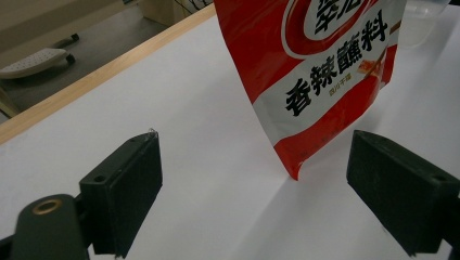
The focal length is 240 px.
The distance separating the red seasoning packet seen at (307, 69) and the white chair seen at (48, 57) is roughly one hundred eighty-four centimetres.
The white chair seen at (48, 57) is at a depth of one hundred forty-nine centimetres.
